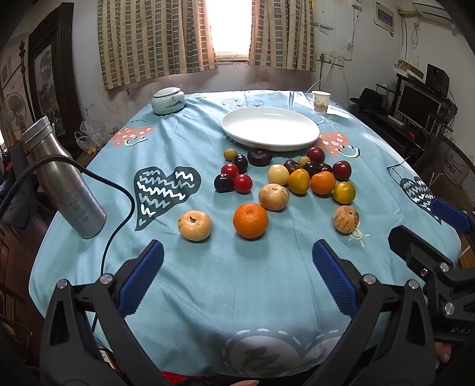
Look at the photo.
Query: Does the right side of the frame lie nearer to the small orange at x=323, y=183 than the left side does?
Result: Yes.
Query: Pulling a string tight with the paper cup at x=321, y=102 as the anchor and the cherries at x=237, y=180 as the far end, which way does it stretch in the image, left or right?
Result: Left.
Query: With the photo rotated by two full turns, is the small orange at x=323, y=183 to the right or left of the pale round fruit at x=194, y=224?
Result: Right.
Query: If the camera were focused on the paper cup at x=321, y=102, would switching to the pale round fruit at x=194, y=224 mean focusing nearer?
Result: Yes.
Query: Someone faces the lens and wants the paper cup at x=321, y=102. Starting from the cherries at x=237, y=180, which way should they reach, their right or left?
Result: Left.
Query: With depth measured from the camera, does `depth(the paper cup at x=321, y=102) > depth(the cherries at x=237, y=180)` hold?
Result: Yes.
